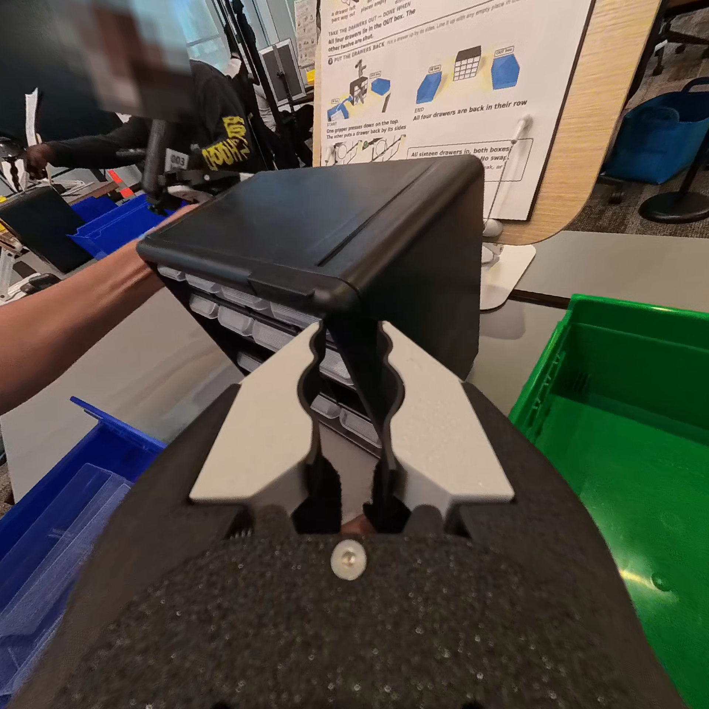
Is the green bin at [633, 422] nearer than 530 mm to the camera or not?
yes
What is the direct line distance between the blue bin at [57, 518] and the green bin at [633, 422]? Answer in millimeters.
577
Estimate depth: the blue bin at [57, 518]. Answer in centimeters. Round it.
32
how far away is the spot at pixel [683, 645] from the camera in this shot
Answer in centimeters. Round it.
17
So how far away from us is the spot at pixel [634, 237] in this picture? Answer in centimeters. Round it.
41
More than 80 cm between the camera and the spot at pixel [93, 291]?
no
